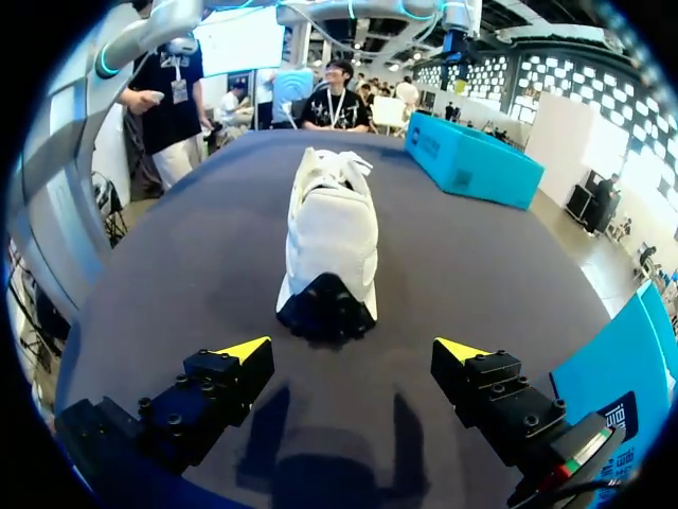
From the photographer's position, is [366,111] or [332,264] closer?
[332,264]

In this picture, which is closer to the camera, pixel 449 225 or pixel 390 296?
pixel 390 296

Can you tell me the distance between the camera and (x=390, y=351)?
0.182 metres

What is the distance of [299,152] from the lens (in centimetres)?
55.9

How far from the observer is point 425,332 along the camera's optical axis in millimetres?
199

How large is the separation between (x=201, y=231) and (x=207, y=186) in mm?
181

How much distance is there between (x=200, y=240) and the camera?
10.18 inches

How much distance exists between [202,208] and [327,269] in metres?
0.323

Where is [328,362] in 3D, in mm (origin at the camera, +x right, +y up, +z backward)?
(-21, -84, -170)

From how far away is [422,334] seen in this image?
0.647 feet

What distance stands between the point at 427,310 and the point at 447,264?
86 millimetres

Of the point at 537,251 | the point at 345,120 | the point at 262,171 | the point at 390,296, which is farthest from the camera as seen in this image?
the point at 345,120

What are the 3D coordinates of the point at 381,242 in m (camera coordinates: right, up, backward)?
(0.037, 0.024, -0.293)

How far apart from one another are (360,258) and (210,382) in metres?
0.106

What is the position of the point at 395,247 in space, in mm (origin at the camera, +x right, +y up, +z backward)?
(54, 17, -288)

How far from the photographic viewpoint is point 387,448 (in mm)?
120

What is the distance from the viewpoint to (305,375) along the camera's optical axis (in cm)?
15.8

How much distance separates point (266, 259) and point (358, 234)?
158 millimetres

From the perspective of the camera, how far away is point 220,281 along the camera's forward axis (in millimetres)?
214

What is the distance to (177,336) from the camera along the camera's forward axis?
156 millimetres

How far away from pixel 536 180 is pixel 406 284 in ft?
1.702

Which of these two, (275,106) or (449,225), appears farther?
(275,106)

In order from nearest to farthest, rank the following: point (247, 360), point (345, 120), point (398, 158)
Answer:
1. point (247, 360)
2. point (398, 158)
3. point (345, 120)
